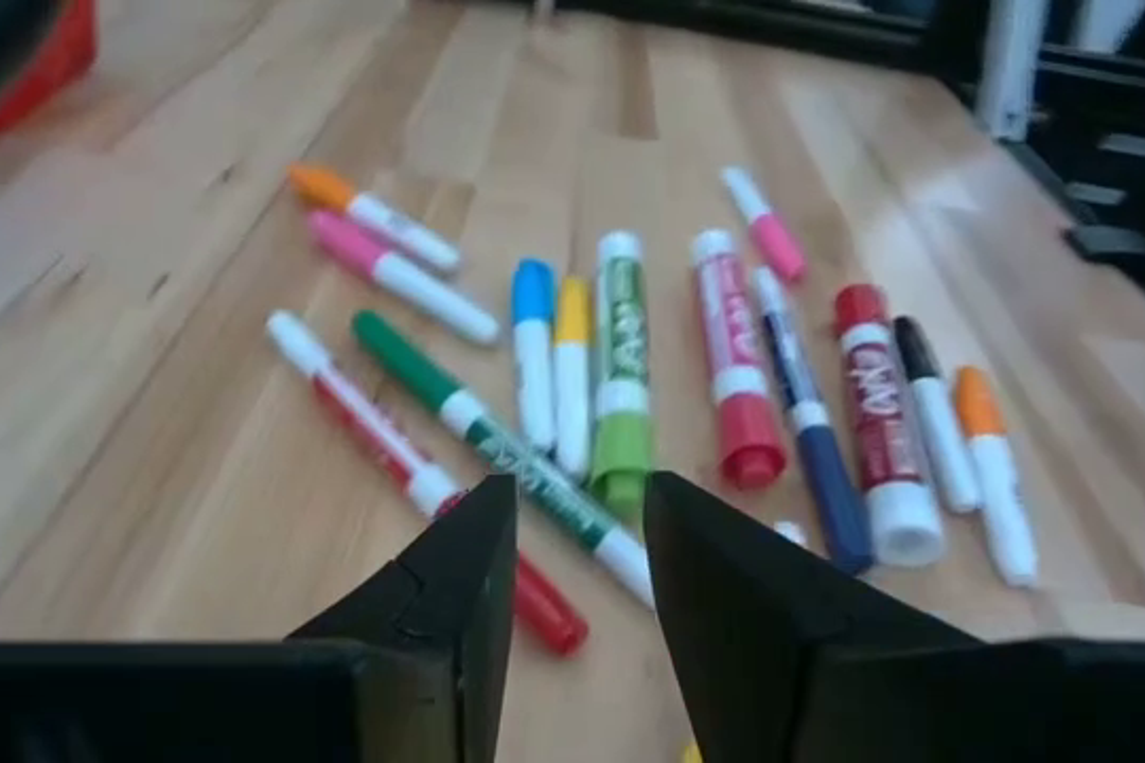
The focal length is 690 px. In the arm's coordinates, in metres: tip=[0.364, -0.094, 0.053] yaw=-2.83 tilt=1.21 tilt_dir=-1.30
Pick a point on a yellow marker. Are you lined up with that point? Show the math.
Yellow marker: at (573, 297)
Where the gripper would land if it went straight down: (539, 690)
Gap right in the picture ≈ 0.012 m
Gap up in the picture ≈ 0.129 m
Picture right, in the arm's axes = (cos(yaw), sin(yaw)) = (cos(-2.83), sin(-2.83)) = (-0.952, -0.307)
Picture up, in the arm's axes = (-sin(yaw), cos(yaw)) = (0.307, -0.952)
Move = gap right * picture right + gap up * picture up = 0.012 * (-0.952, -0.307) + 0.129 * (0.307, -0.952) = (0.028, -0.126) m
Target = tip + move = (0.364, -0.094) + (0.028, -0.126) = (0.392, -0.220) m
Distance to move = sqrt(0.028^2 + (-0.126)^2) = 0.129 m
Lined up (within 0.02 m)? 0.129 >= 0.02, so no
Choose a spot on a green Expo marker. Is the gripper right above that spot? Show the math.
Green Expo marker: at (573, 509)
Where the gripper would land if it went straight down: (539, 690)
Gap right in the picture ≈ 0.008 m
Gap up in the picture ≈ 0.042 m
Picture right, in the arm's axes = (cos(yaw), sin(yaw)) = (cos(-2.83), sin(-2.83)) = (-0.952, -0.307)
Picture up, in the arm's axes = (-sin(yaw), cos(yaw)) = (0.307, -0.952)
Move = gap right * picture right + gap up * picture up = 0.008 * (-0.952, -0.307) + 0.042 * (0.307, -0.952) = (0.005, -0.042) m
Target = tip + move = (0.364, -0.094) + (0.005, -0.042) = (0.369, -0.136) m
Distance to move = sqrt(0.005^2 + (-0.042)^2) = 0.042 m
Lined up (within 0.02 m)? 0.042 >= 0.02, so no
